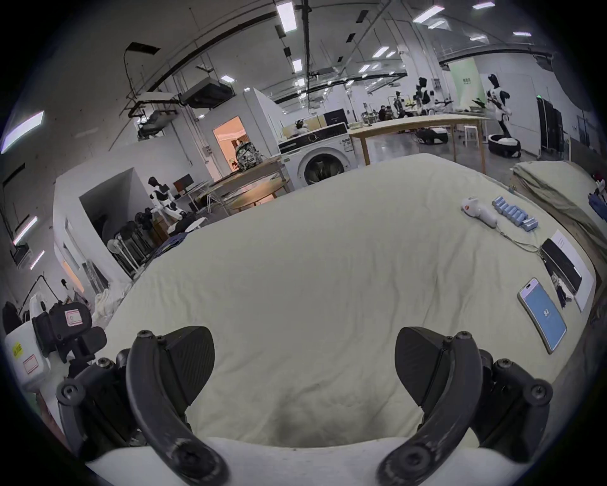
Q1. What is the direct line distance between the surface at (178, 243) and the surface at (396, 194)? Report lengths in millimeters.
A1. ~1316 millimeters

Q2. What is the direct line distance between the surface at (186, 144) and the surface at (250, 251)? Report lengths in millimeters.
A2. ~6638 millimeters

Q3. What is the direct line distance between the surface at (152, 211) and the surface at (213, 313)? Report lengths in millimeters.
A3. ~4221 millimeters

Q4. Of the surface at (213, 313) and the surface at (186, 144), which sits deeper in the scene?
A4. the surface at (186, 144)

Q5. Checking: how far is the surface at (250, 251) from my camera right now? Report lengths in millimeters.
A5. ~633 millimeters

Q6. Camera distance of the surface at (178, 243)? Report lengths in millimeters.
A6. ~1059 millimeters

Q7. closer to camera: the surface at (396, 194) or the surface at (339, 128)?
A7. the surface at (396, 194)

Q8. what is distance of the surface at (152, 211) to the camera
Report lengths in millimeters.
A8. ~3090 millimeters

